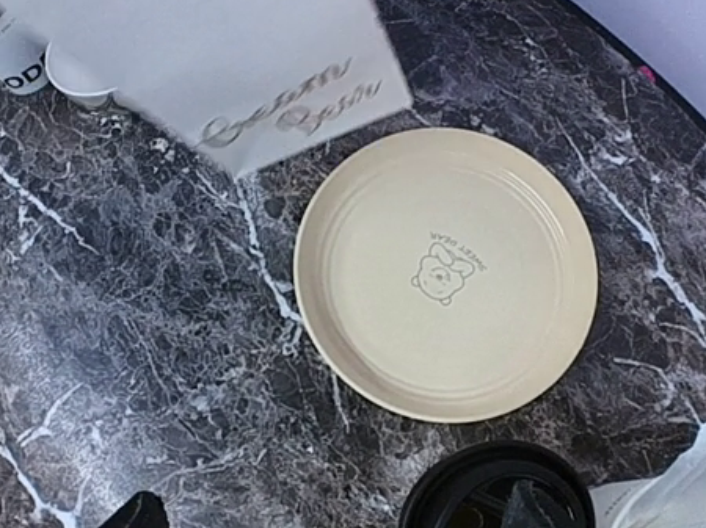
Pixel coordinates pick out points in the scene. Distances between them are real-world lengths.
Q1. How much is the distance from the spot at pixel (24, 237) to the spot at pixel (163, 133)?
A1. 14.2 centimetres

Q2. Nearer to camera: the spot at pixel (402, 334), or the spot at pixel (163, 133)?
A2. the spot at pixel (402, 334)

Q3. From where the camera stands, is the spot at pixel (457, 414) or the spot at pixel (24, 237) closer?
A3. the spot at pixel (457, 414)

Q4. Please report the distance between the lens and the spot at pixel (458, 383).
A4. 32.9 centimetres

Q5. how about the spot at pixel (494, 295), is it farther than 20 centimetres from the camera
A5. yes

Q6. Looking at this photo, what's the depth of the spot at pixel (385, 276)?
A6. 35.5 centimetres

